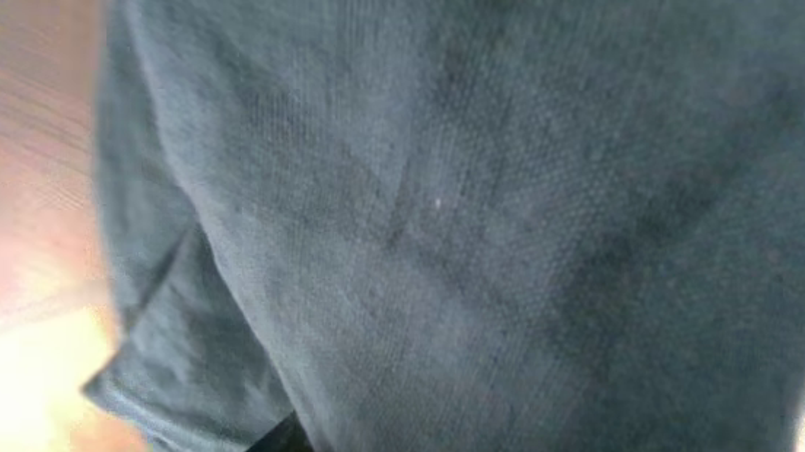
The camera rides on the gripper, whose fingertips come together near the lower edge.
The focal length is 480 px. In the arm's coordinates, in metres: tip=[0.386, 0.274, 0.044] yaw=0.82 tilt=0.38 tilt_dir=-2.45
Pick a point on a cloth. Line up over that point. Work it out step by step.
Cloth: at (521, 219)
Going straight down, the gripper lands at: (441, 411)
Offset right in the image ≈ 0.010 m
Offset up in the image ≈ 0.038 m
Image right, in the arm's axes = (cos(yaw), sin(yaw)) = (cos(0.82), sin(0.82)) = (0.682, 0.731)
Image up, in the arm's axes = (-sin(yaw), cos(yaw)) = (-0.731, 0.682)
Move = offset right × image right + offset up × image up = 0.010 × (0.682, 0.731) + 0.038 × (-0.731, 0.682) = (-0.021, 0.033) m
Target = tip + move = (0.386, 0.274) + (-0.021, 0.033) = (0.365, 0.307) m
Distance to move = √((-0.021)² + 0.033²) = 0.039 m
Lined up already (within 0.02 m)? 0.039 ≥ 0.02, so no
